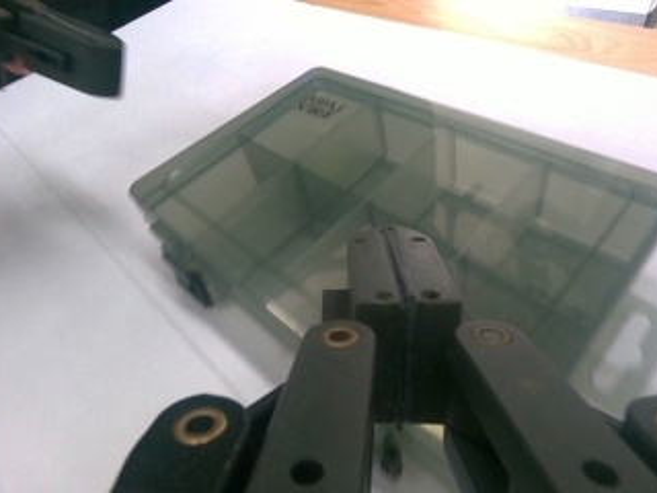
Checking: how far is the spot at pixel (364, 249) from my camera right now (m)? I'd estimate 0.104m.
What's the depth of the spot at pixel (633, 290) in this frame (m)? Depth: 0.183m.
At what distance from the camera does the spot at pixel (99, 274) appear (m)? Estimated at 0.260m.
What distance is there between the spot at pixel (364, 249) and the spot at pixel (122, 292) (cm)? Estimated: 18.9cm.
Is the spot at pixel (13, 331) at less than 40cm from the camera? yep
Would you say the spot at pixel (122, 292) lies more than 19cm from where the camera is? yep
